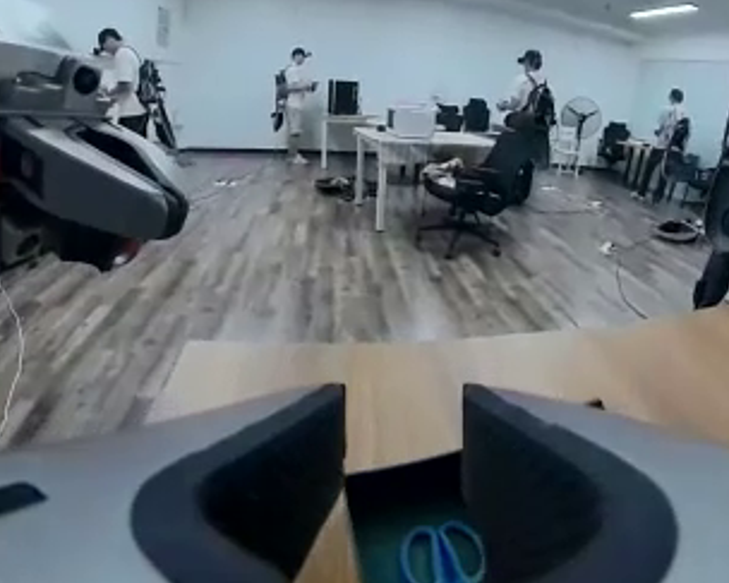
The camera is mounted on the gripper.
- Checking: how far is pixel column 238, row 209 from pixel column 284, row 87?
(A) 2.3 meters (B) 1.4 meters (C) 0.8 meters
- (A) 2.3 meters
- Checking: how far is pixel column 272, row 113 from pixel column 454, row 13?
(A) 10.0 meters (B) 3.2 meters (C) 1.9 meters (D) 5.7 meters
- (B) 3.2 meters
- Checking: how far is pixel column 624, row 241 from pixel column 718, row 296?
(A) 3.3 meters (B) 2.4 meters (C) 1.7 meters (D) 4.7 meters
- (C) 1.7 meters
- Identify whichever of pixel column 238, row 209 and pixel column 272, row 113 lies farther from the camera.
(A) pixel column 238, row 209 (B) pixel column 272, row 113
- (B) pixel column 272, row 113
